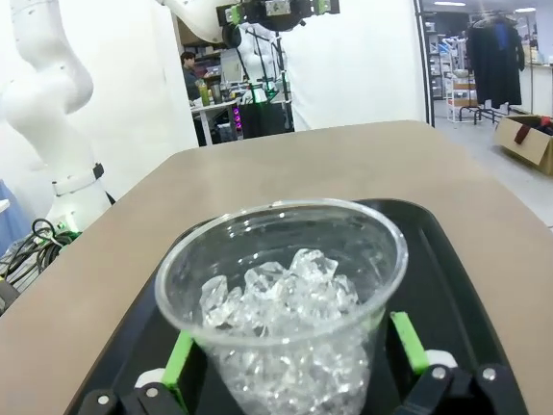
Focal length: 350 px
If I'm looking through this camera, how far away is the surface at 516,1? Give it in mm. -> About 3886 mm
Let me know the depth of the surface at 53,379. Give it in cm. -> About 20.2 cm
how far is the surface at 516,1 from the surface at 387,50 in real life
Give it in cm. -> About 448.6 cm
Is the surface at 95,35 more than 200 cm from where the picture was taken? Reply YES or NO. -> NO
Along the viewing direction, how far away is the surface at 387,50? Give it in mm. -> About 1834 mm
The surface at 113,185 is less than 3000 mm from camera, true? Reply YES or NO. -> YES
